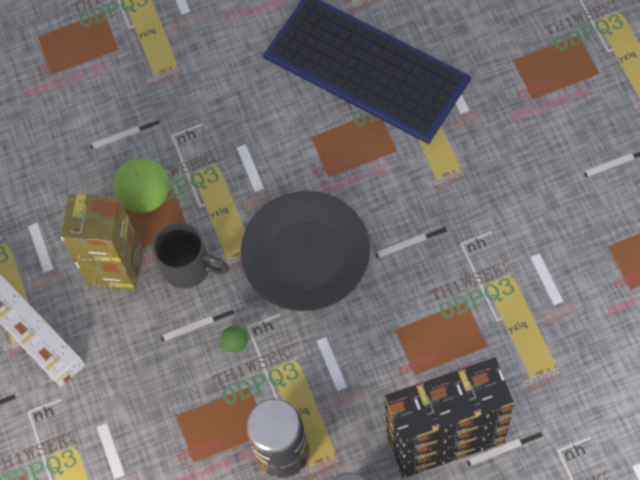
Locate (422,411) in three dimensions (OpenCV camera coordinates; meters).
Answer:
(0.131, 0.219, 1.890)

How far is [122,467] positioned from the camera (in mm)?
2097

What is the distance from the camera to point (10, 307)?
2.157 metres

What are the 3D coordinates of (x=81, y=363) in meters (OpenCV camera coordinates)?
(-0.345, 0.178, 2.143)

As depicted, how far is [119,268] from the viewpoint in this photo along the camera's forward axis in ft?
6.951

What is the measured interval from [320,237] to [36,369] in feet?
1.505

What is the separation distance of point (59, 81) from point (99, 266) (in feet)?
1.233

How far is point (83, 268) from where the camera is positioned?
2.136 m

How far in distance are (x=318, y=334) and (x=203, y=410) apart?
0.652 ft

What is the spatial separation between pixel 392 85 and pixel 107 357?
1.969ft

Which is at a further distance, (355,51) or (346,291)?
(355,51)

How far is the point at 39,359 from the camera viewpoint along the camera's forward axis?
6.967ft

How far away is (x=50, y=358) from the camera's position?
6.966 ft

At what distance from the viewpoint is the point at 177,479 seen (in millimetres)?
2086

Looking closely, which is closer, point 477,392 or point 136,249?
point 477,392

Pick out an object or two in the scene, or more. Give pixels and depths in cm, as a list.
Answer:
- jar (278, 438): 194.4 cm
- ball (234, 338): 211.9 cm

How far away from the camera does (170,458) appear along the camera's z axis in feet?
6.883

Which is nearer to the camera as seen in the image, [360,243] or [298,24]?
[360,243]
